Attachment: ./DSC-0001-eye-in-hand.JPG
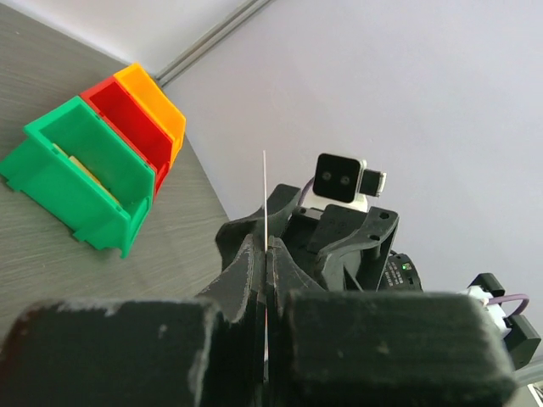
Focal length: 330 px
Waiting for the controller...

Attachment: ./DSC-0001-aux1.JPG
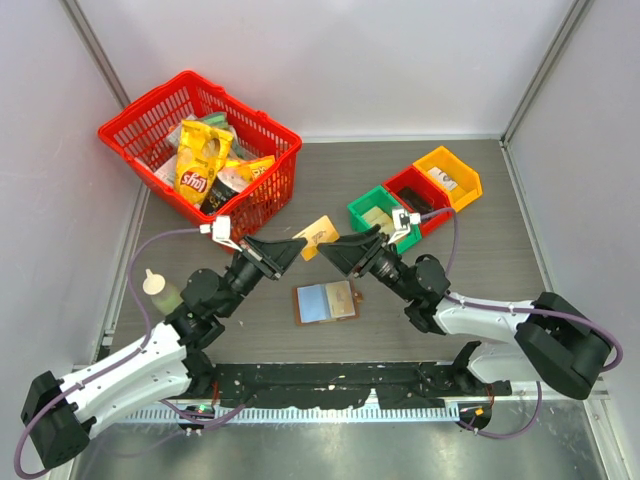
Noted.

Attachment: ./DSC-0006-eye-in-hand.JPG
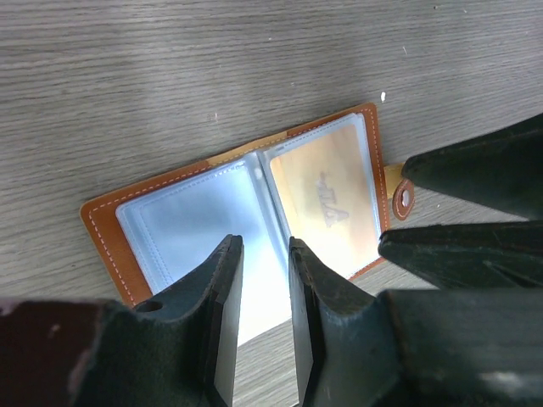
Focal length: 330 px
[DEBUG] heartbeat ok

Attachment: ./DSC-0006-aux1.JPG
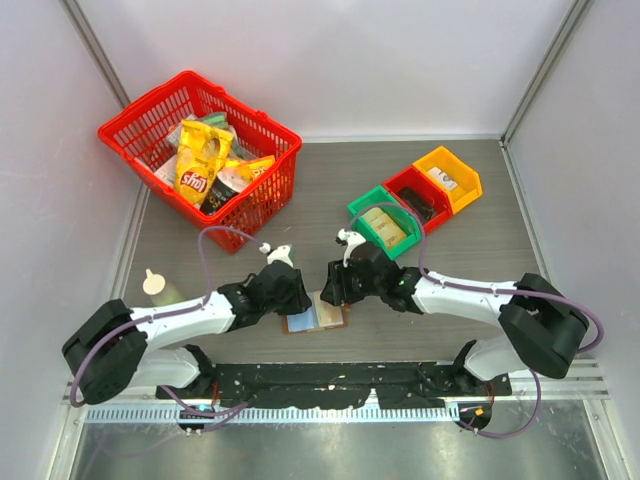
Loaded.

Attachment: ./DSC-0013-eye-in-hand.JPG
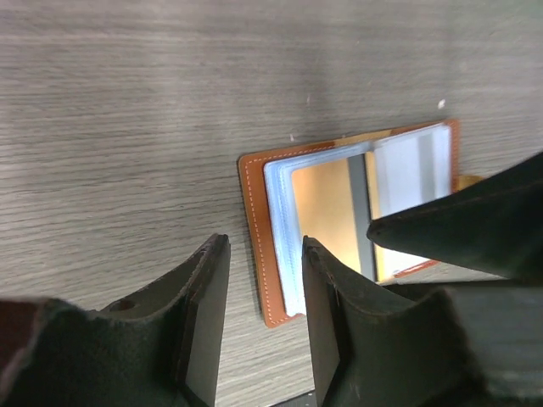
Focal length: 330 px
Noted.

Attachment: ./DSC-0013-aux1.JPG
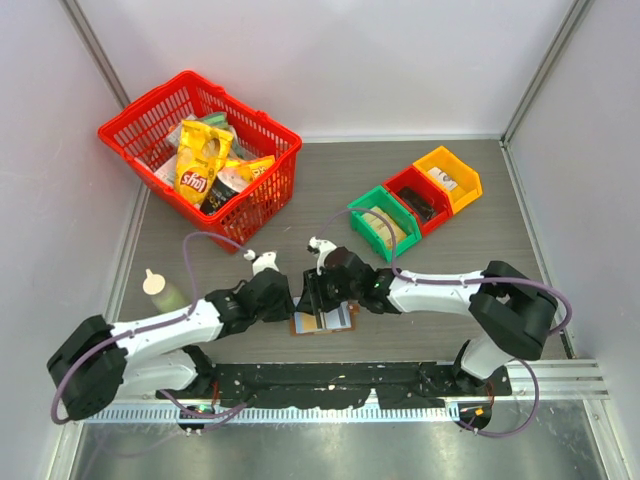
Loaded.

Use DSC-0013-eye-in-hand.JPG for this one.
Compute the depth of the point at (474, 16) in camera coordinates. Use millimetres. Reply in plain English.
Depth: 220mm.
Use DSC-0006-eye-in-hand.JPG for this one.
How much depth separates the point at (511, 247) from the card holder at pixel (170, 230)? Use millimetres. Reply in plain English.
About 52mm.
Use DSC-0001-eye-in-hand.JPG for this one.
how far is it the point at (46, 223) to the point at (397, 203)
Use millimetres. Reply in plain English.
~640mm
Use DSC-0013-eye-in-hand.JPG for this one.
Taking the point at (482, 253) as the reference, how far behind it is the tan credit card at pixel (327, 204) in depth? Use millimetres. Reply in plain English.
Just about 46mm.
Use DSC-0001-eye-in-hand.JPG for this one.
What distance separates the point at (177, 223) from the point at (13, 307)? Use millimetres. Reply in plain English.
That's roughly 322mm.
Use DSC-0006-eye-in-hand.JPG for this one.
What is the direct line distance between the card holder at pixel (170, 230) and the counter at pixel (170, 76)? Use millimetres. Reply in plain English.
Roughly 67mm in a straight line.
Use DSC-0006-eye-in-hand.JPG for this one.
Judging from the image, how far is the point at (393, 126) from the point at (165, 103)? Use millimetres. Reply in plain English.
The distance is about 134mm.
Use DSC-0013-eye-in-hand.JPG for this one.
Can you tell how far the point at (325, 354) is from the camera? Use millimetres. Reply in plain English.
About 91mm from the camera.
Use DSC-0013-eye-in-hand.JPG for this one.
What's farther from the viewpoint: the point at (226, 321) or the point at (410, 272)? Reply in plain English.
The point at (410, 272), I'd say.
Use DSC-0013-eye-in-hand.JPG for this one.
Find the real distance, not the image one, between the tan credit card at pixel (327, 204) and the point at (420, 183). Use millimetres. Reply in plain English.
roughly 74mm
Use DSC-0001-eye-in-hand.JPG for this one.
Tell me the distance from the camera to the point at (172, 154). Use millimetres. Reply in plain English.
627mm or so.
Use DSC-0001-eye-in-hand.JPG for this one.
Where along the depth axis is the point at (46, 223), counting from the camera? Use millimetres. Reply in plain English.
Depth: 387mm.
